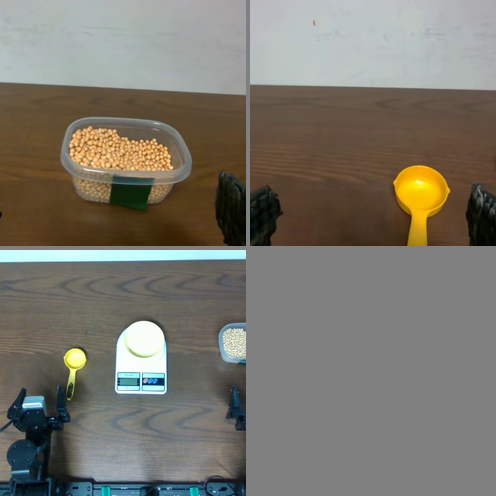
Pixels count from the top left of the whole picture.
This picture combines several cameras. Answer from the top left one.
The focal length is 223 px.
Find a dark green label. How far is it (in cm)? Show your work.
Position in the image: (130, 193)
Opposite edges: (111, 189), (148, 194)
Size in the image = √((148 − 111)² + (194 − 189)²) = 37 px
True size ≈ 4.7 cm
Distance from the camera = focal length × true size ÷ size in the image = 223 × 4.7 ÷ 37 = 28.3 cm
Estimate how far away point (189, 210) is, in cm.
29.2
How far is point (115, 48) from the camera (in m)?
0.57
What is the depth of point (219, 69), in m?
0.61
